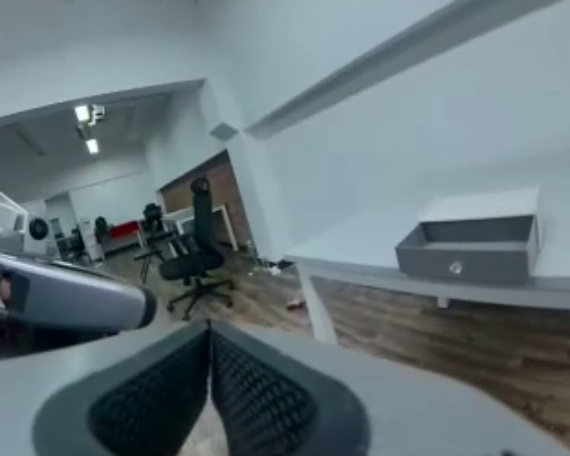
- depth at the spot at pixel (35, 308): 0.1 m.
- farther item, the spot at pixel (103, 21) vs the spot at pixel (391, 226): The spot at pixel (103, 21).
- the spot at pixel (178, 176)-the spot at pixel (211, 10) closer to camera: The spot at pixel (211, 10).
